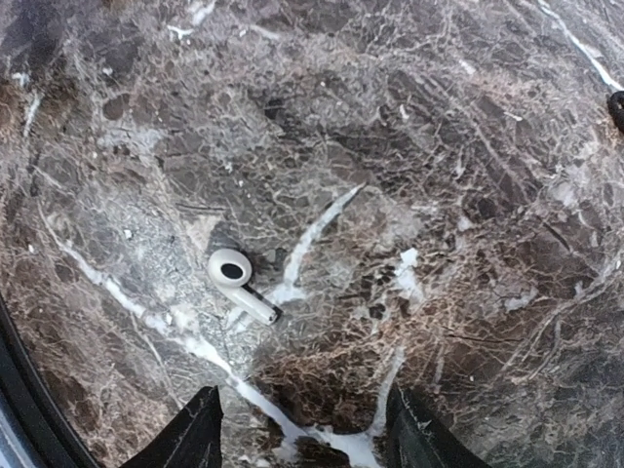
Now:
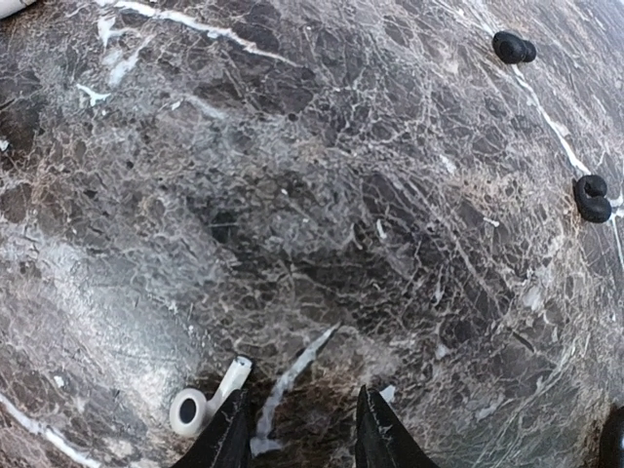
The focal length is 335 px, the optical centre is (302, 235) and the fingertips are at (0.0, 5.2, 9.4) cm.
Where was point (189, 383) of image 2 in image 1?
[232, 229]
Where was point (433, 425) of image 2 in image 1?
[457, 302]
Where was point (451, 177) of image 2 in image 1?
[471, 77]
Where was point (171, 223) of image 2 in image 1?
[234, 108]
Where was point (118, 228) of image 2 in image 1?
[194, 114]
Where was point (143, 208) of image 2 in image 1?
[214, 99]
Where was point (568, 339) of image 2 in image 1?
[611, 250]
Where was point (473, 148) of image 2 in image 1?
[492, 57]
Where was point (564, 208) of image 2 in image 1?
[596, 118]
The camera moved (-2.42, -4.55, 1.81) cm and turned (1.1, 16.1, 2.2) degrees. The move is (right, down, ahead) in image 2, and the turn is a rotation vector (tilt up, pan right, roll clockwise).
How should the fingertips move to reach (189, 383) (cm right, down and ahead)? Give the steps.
Match in image 1: (232, 229)
Lens distortion: too large to triangulate
Depth ≈ 9.5 cm
Right of the camera ≈ -3.6 cm
Down from the camera ≈ 4.7 cm
Offset = (right, down, depth) - fingertips = (-3.6, 4.7, 9.5) - (0.0, 5.2, 9.4) = (-3.6, -0.5, 0.1) cm
Between the fingers? maybe
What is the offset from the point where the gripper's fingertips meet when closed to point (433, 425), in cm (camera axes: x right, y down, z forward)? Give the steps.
Match in image 1: (457, 302)
Lens distortion: too large to triangulate
Depth ≈ 10.4 cm
Right of the camera ≈ 4.8 cm
Down from the camera ≈ 7.1 cm
Offset = (right, down, depth) - fingertips = (4.8, 7.1, 10.4) - (0.0, 5.2, 9.4) = (4.8, 1.9, 1.0) cm
Between the fingers? no
